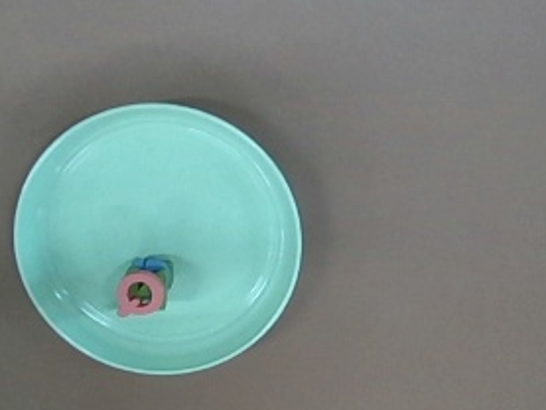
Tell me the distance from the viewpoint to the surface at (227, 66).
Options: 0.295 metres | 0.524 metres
0.524 metres
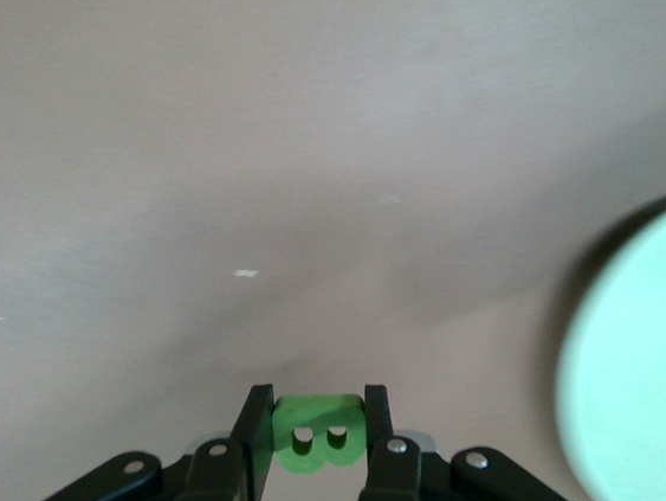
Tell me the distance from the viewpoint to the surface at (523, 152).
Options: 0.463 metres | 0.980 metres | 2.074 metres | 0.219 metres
0.219 metres
